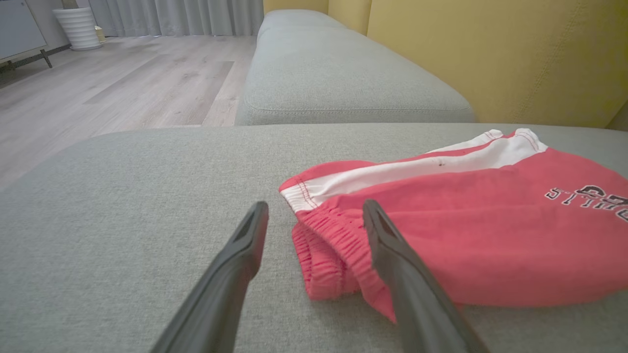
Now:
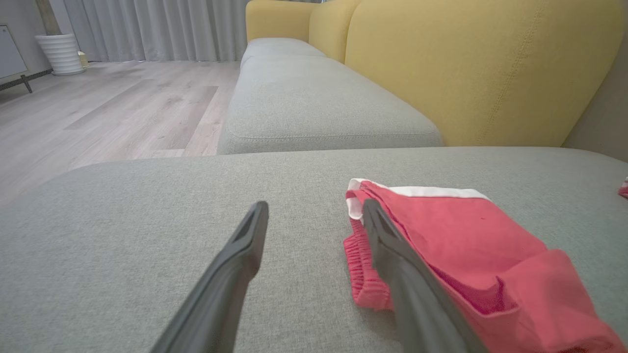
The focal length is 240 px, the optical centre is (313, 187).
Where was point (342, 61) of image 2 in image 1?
[364, 32]
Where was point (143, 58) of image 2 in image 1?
[159, 32]
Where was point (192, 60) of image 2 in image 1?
[207, 35]
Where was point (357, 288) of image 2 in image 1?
hidden
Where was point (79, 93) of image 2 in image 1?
[97, 68]
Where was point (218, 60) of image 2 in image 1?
[233, 34]
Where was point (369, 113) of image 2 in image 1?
[396, 85]
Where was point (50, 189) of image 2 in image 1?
[67, 156]
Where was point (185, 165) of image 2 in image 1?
[204, 134]
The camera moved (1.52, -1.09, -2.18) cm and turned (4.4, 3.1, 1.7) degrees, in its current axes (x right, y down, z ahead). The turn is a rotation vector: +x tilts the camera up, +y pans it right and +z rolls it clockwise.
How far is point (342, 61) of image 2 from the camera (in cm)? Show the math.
Match in image 1: (364, 32)
Lens distortion: small
With the camera's turn undone = (364, 32) rotated by (-4.4, -3.1, -1.7) degrees = (345, 57)
Shift in y = 57 - 61 = -4 px, too small to triangulate
Depth ~ 146.6 cm
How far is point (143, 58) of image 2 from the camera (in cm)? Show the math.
Match in image 1: (159, 32)
Lens distortion: small
With the camera's turn undone = (159, 32) rotated by (-4.4, -3.1, -1.7) degrees = (143, 57)
Shift in y = 57 - 58 = -1 px, too small to triangulate
Depth ~ 301.8 cm
